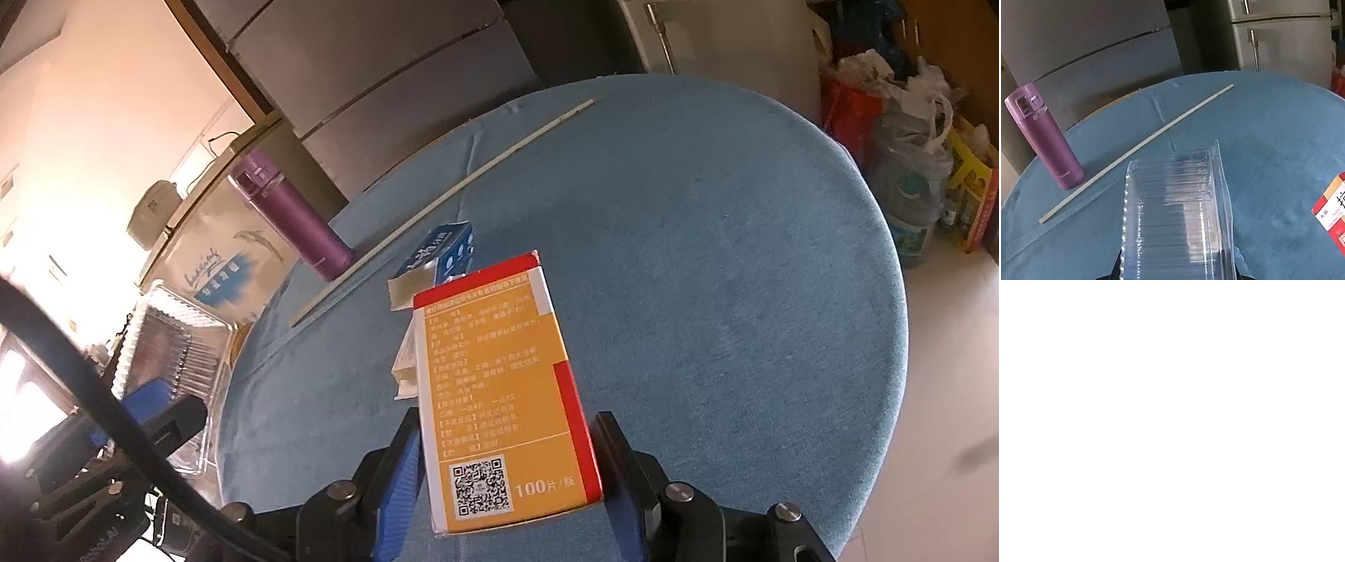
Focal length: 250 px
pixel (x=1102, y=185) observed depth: 43.8 centimetres
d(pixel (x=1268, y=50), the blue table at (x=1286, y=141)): 62.2 centimetres
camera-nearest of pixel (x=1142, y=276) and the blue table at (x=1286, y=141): Pixel (x=1142, y=276)
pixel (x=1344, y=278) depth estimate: 20.0 centimetres
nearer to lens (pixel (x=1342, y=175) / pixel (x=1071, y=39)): Pixel (x=1342, y=175)
